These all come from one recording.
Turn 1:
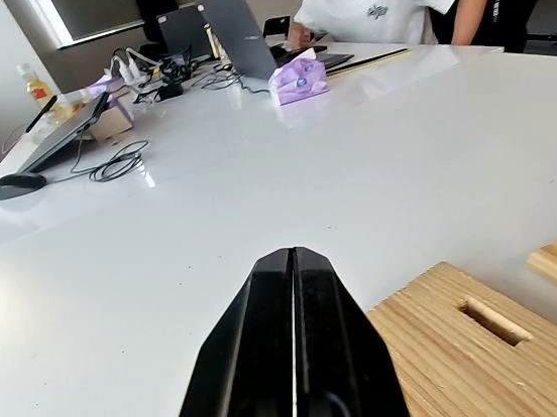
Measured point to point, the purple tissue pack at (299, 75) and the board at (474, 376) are sixty-five centimetres apart.
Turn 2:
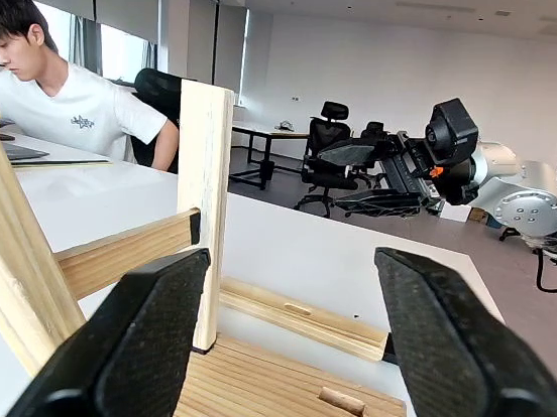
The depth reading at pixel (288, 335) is thirty centimetres.
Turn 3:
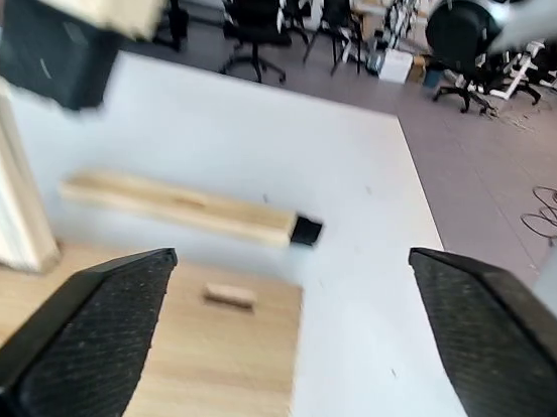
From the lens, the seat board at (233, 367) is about seventeen centimetres away.
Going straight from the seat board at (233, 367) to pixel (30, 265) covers fourteen centimetres.
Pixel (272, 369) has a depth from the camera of seventeen centimetres.
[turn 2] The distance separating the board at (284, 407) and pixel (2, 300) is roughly seventeen centimetres.
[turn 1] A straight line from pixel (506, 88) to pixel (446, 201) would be thirty-three centimetres long.
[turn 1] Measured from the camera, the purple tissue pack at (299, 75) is sixty-eight centimetres away.
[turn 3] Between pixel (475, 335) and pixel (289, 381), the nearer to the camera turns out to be pixel (475, 335).
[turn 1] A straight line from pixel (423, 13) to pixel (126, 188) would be one hundred five centimetres long.
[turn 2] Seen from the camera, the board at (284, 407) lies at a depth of twenty centimetres.
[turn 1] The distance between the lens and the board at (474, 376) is fifteen centimetres.
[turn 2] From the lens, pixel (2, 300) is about eleven centimetres away.
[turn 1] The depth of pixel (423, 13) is one hundred two centimetres.
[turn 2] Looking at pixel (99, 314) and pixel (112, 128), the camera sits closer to pixel (99, 314).
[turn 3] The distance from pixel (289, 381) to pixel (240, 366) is three centimetres.
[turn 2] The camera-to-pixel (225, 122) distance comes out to twenty-one centimetres.
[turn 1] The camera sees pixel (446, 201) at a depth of thirty-one centimetres.
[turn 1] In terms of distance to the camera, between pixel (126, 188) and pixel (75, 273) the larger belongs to pixel (126, 188).
